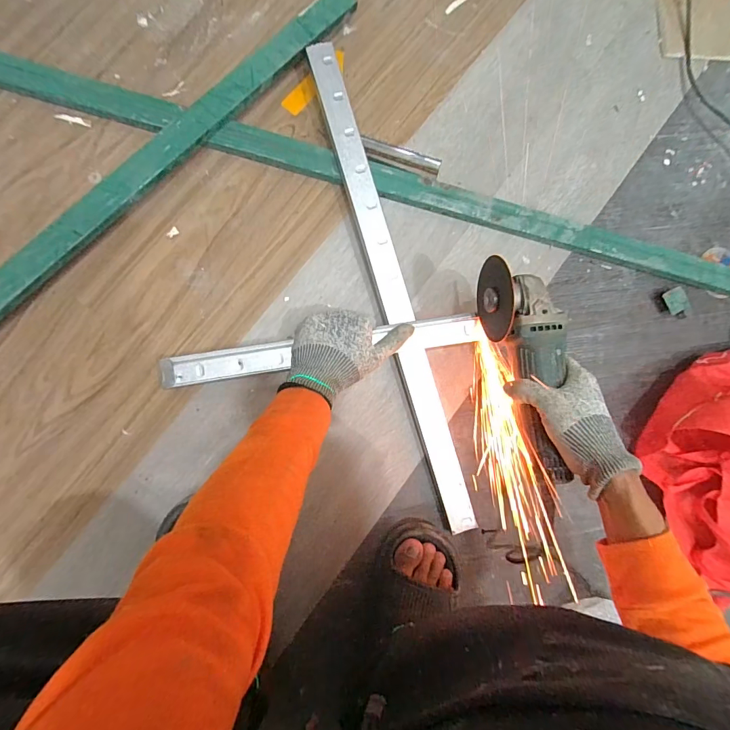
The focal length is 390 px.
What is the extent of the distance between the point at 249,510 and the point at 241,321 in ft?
1.110

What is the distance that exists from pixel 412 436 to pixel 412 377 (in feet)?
0.301

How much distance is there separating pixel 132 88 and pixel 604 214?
72.8cm

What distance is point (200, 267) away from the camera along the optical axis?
0.541 metres

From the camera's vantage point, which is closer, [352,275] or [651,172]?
[352,275]

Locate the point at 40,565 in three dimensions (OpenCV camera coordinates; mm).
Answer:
(-412, 255, 498)

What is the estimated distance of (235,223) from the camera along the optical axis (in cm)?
55.1

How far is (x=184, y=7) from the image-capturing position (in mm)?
564

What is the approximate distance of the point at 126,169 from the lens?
0.502 metres

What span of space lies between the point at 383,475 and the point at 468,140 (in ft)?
1.718

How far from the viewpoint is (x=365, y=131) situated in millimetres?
583

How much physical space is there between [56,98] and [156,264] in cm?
25.4

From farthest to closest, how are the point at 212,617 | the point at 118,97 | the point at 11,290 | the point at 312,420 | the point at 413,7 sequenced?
the point at 413,7, the point at 118,97, the point at 11,290, the point at 312,420, the point at 212,617

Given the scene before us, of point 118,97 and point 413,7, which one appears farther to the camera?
point 413,7

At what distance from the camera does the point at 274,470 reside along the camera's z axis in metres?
0.308

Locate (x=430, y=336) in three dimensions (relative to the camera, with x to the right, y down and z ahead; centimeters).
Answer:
(8.9, -3.9, 53.8)

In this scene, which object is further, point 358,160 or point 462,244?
point 462,244

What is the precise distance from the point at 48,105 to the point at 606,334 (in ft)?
2.843

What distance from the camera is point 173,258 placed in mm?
535

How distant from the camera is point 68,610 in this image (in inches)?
10.15

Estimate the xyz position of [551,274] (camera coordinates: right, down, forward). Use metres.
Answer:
(0.290, -0.140, 0.611)

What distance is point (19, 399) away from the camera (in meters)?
0.505

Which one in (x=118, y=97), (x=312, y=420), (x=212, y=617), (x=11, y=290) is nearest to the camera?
(x=212, y=617)
